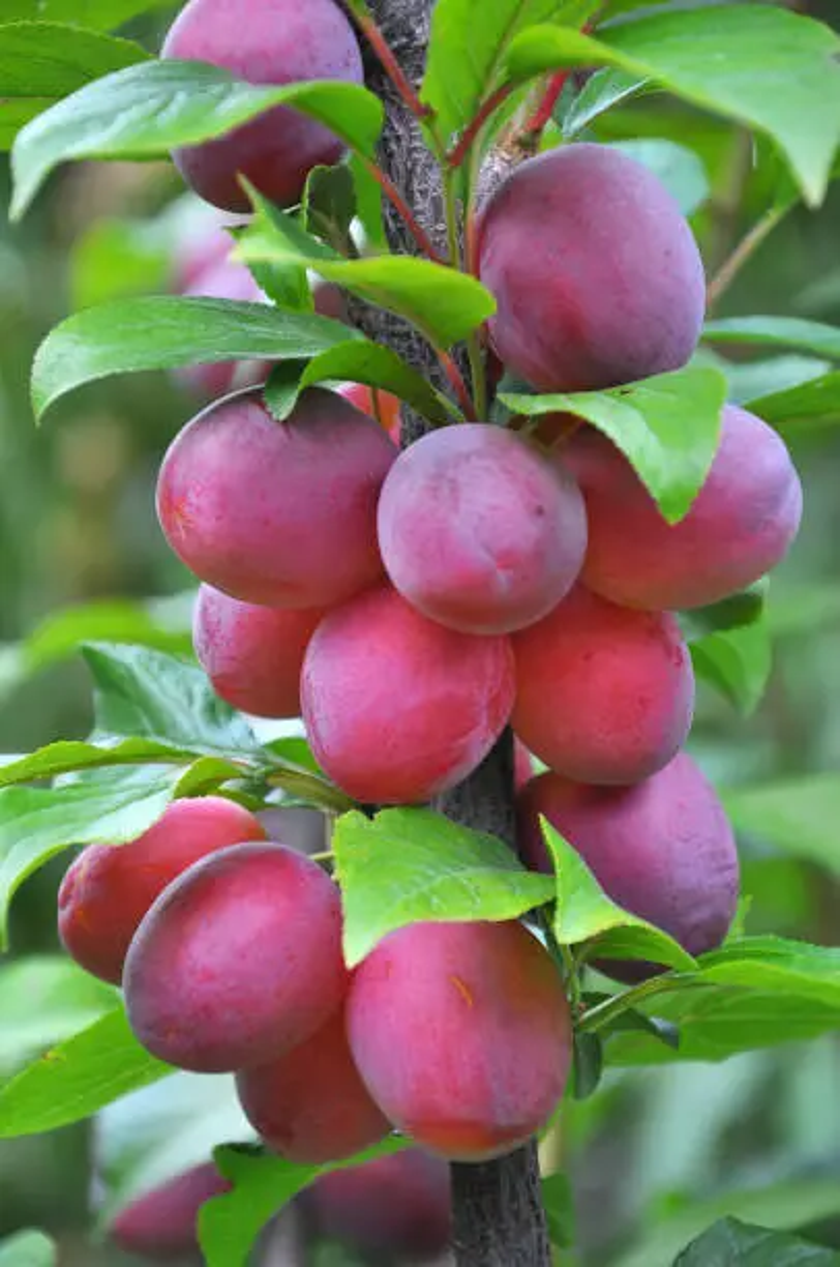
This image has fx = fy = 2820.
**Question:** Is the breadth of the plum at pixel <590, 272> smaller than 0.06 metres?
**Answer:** yes

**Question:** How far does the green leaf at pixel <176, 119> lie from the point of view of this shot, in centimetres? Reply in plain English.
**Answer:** Seen from the camera, the green leaf at pixel <176, 119> lies at a depth of 54 centimetres.

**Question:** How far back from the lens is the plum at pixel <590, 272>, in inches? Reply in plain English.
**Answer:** From the viewpoint of this photo, the plum at pixel <590, 272> is 23 inches away.

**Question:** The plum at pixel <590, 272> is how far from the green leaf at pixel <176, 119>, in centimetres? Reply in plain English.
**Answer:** The estimated distance from the plum at pixel <590, 272> to the green leaf at pixel <176, 119> is 9 centimetres.

